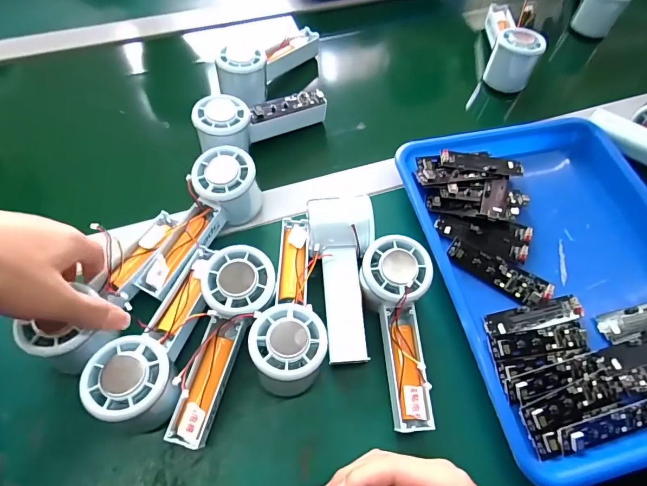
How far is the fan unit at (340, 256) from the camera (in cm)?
35.0
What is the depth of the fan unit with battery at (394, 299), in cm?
32.8
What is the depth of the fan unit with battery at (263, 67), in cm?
49.0
